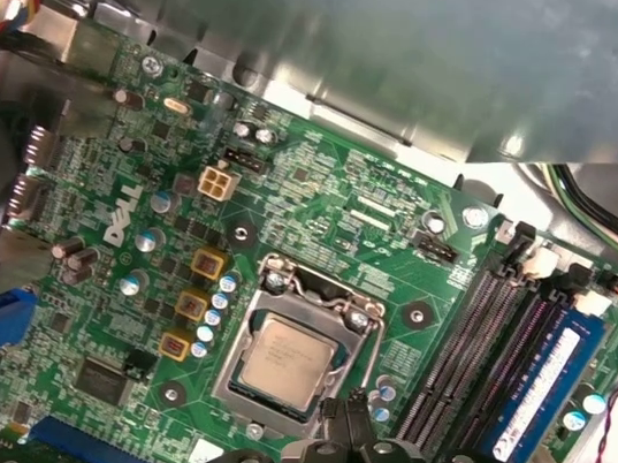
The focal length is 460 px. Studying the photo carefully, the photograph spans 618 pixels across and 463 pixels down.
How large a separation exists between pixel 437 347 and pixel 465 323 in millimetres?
15

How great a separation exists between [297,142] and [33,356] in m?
0.14

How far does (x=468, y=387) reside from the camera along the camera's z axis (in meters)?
0.18

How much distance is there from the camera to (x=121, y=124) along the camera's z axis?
176mm

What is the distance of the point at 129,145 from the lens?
0.17 metres

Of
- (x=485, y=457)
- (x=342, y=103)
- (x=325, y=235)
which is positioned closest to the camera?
(x=485, y=457)

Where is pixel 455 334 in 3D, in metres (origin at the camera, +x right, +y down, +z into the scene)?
(0.056, 0.040, 0.174)

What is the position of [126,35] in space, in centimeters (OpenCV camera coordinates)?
(-7.1, -7.6, 17.8)

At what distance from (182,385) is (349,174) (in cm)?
11.0

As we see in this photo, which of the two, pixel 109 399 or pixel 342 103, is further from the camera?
pixel 109 399

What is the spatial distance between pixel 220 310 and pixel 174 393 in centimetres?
4.5

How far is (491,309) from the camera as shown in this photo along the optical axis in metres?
0.17

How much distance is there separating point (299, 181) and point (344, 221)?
2.3 cm

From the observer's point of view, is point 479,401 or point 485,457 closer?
point 485,457

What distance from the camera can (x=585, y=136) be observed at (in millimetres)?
60

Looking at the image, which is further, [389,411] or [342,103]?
[389,411]

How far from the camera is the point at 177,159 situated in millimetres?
176

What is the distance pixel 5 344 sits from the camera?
7.62 inches

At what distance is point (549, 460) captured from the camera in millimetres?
168

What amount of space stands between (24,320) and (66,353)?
0.02 m

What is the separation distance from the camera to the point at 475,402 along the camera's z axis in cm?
17.3

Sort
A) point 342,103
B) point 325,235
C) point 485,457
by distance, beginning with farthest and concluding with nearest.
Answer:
point 325,235 > point 342,103 > point 485,457

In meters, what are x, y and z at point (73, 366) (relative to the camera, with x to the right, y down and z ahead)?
(-0.100, 0.057, 0.192)
